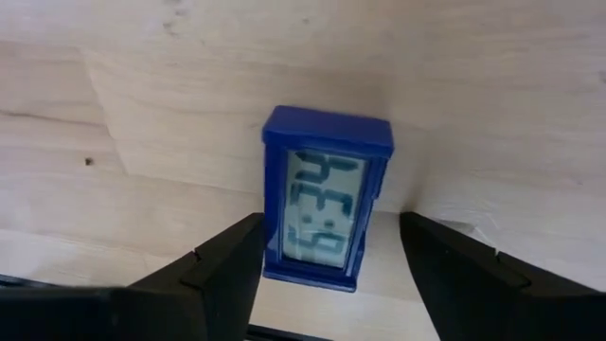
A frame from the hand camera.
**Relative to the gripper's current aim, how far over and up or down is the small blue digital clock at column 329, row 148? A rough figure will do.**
Left: 0 centimetres / up: 3 centimetres

